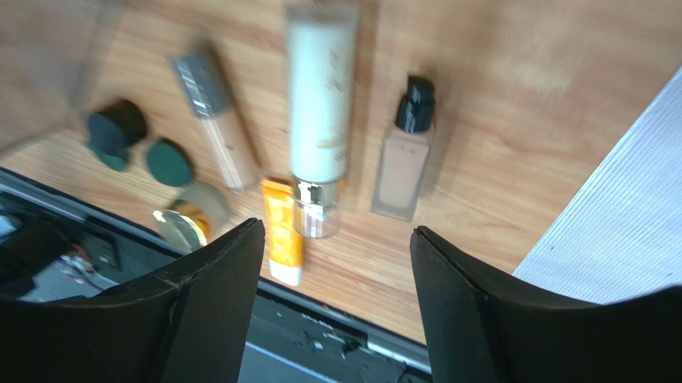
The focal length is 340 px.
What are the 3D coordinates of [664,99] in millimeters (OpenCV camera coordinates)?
(182, -50, 189)

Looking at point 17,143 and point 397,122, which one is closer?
point 397,122

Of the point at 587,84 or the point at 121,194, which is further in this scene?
the point at 121,194

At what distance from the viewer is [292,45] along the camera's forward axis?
20.3 centimetres

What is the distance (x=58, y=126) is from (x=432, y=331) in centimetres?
44.1

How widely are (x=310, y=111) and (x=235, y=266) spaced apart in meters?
0.131

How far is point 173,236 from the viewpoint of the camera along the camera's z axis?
334mm

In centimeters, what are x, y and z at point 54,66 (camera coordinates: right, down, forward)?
(-26.8, -11.9, 32.4)

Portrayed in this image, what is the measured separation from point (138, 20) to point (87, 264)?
412mm

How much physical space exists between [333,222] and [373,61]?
0.411 ft

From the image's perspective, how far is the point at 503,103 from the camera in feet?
0.707

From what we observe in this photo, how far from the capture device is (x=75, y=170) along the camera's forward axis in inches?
16.07

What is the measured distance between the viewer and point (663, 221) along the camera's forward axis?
0.735 ft

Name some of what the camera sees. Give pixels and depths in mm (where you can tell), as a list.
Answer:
- orange tube (281, 232): 325 mm
- clear mesh pouch (42, 64)
- beige black-capped bottle (400, 167): 230 mm
- cream-gold bottle (320, 103): 214 mm

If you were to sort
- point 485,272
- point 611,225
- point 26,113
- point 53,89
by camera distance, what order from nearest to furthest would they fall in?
point 485,272 < point 611,225 < point 53,89 < point 26,113

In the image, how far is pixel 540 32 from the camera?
18.9 centimetres

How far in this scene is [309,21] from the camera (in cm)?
19.3

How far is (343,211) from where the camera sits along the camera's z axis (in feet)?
1.008
